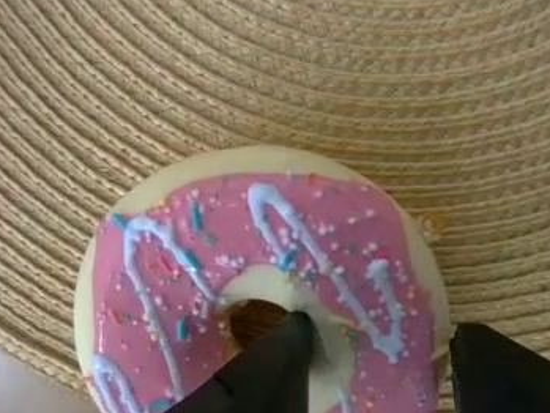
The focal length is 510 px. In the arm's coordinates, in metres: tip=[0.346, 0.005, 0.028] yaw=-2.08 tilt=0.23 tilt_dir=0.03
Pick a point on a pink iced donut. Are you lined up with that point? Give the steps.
Pink iced donut: at (257, 300)
Going straight down, the gripper lands at: (387, 338)
Gap right in the image ≈ -0.026 m
Gap up in the image ≈ 0.008 m
Image right, in the arm's axes = (cos(yaw), sin(yaw)) = (cos(-2.08), sin(-2.08)) = (-0.487, -0.873)
Image up, in the arm's axes = (-sin(yaw), cos(yaw)) = (0.873, -0.487)
Move = gap right * image right + gap up * image up = -0.026 * (-0.487, -0.873) + 0.008 * (0.873, -0.487) = (0.020, 0.019) m
Goal = tip + move = (0.346, 0.005) + (0.020, 0.019) = (0.366, 0.024) m
Length of the move = sqrt(0.020^2 + 0.019^2) = 0.028 m
Lined up (within 0.02 m)? 0.028 >= 0.02, so no
